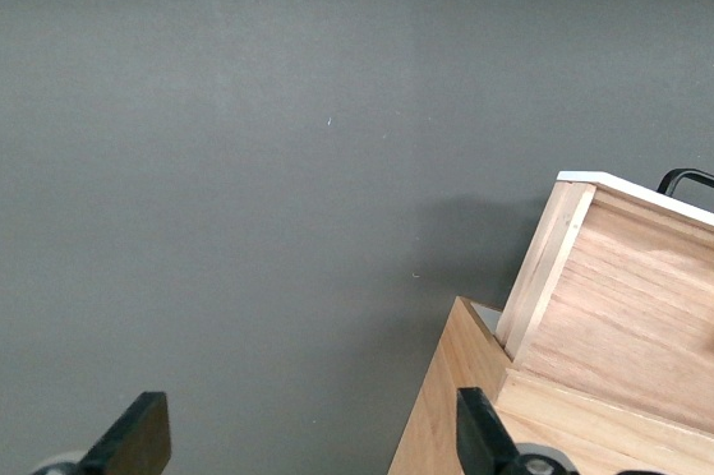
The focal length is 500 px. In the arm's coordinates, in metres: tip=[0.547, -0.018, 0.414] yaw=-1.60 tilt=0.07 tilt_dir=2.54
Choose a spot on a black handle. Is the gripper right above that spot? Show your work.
Black handle: pixel (676, 175)
Spot straight below the gripper: (352, 234)
Error right in the image ~ 0.278 m
Error up in the image ~ 0.069 m
Image right, in the arm's axes = (cos(yaw), sin(yaw)) = (cos(-1.60), sin(-1.60)) = (-0.029, -1.000)
Image up, in the arm's axes = (-sin(yaw), cos(yaw)) = (1.000, -0.029)
Move = error right * image right + error up * image up = 0.278 * (-0.029, -1.000) + 0.069 * (1.000, -0.029) = (0.061, -0.280) m
Goal = tip + move = (0.547, -0.018) + (0.061, -0.280) = (0.608, -0.298) m
Distance to move = sqrt(0.061**2 + (-0.280)**2) = 0.287 m
Lined up (within 0.02 m)? 0.287 >= 0.02, so no
